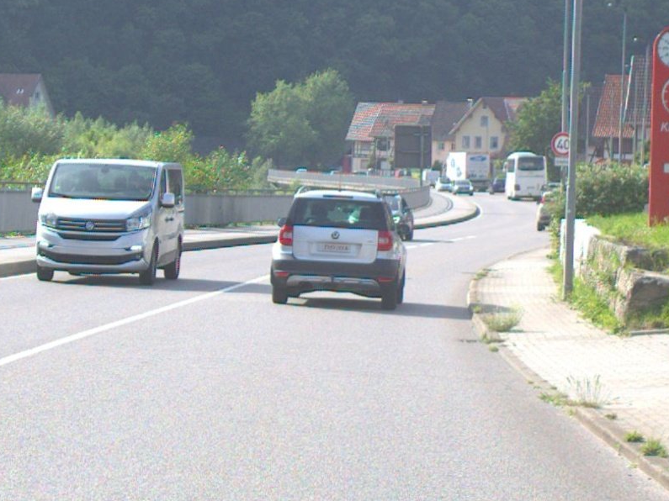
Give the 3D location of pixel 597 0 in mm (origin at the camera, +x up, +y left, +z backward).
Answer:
(3593, -3796, -41950)

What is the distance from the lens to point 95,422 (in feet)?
58.1

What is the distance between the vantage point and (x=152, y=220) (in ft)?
148

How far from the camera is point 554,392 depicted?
22142mm

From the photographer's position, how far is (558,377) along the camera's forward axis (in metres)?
24.1

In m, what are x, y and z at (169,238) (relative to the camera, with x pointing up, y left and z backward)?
(0.19, 2.59, -45.20)

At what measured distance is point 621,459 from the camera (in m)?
16.8

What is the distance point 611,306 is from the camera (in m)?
35.6

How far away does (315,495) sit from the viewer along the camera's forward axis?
14211mm

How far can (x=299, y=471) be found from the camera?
1527 centimetres

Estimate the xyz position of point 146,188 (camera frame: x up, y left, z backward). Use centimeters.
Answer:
(97, 296, -4531)

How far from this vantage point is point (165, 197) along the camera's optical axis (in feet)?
148
